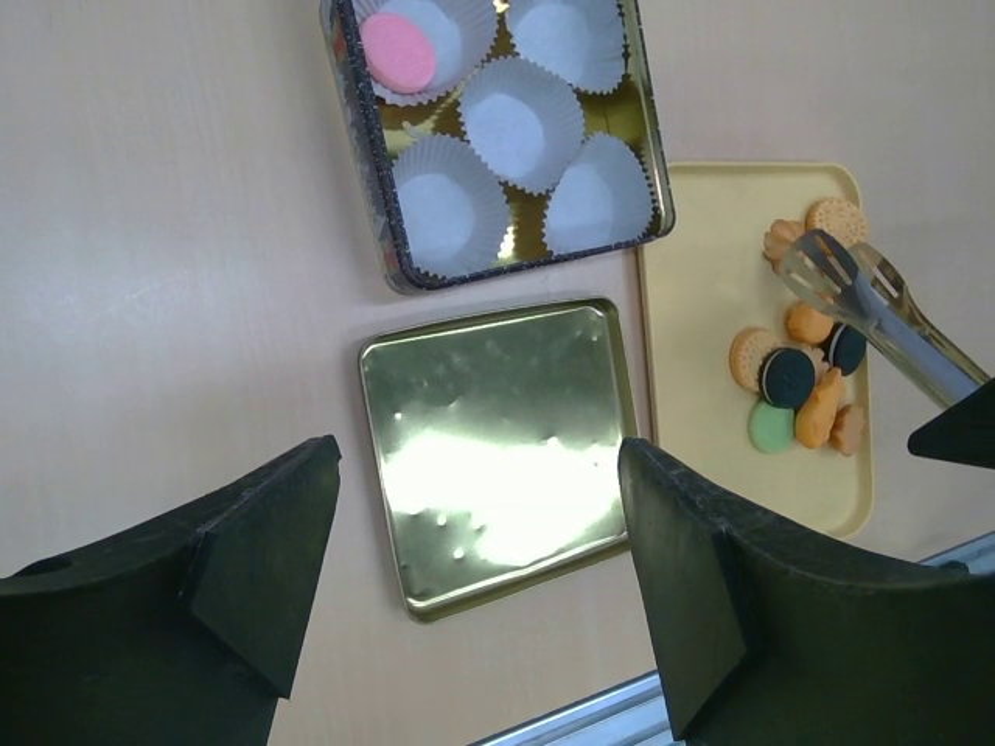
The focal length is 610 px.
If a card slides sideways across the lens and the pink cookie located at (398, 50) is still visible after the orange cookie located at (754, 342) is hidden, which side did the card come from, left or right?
Right
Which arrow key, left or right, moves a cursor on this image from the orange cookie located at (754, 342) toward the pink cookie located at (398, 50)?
Left
